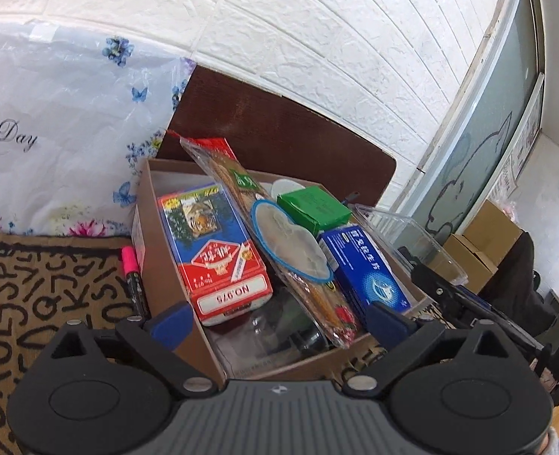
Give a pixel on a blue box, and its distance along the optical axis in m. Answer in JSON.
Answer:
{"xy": [365, 270], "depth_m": 0.252}

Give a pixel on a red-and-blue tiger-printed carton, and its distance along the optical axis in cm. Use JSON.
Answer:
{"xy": [214, 251], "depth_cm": 19.3}

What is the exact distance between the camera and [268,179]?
1.290ft

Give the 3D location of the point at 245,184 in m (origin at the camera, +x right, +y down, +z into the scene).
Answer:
(-0.030, -0.039, 0.250)

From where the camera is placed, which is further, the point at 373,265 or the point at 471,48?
the point at 471,48

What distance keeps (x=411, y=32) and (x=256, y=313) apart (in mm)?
566

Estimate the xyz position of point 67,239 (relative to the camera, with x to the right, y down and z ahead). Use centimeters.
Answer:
(-26.3, 1.2, 27.2)

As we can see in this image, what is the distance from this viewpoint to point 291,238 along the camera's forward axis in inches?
8.79

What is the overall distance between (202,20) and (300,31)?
0.458 ft

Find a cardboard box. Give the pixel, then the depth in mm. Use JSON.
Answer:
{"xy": [144, 221], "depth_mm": 259}

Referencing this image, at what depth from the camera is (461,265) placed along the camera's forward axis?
112.9 centimetres

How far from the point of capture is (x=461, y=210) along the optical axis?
1221 millimetres

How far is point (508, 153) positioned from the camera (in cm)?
110.0

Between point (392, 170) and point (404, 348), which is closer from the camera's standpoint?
point (404, 348)

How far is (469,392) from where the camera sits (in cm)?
4.4

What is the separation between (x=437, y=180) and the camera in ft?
2.624

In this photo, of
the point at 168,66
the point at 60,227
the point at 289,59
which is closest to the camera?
the point at 168,66

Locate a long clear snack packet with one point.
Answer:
[322,304]

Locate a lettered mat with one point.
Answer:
[39,281]

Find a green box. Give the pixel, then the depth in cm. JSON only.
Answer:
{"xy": [313, 206], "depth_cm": 28.3}

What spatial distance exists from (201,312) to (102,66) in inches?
9.86

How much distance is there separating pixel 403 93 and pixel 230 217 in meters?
0.505

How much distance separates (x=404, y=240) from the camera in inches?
25.43
